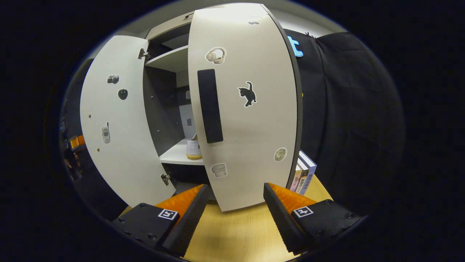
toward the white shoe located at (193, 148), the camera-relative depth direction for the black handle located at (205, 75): farther
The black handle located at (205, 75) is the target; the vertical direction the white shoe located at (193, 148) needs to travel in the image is up.
